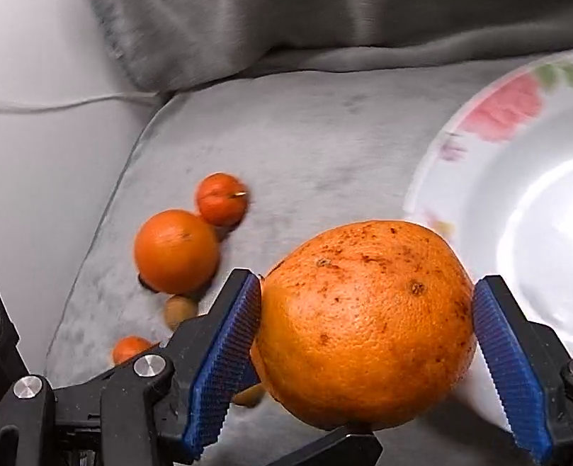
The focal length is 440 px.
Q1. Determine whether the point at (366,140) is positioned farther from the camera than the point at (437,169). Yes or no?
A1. yes

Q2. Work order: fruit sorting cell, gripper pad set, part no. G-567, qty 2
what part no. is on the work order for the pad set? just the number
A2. G-567

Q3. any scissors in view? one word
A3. No

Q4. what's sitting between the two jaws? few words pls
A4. a large orange citrus fruit

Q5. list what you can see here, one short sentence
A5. A black and blue gripper, a large orange citrus fruit, several smaller round orange and brownish items, a white plate with a floral rim, and grey cloth.

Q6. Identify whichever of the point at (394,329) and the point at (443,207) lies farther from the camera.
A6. point at (443,207)

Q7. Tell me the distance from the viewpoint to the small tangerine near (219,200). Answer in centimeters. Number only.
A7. 32.8

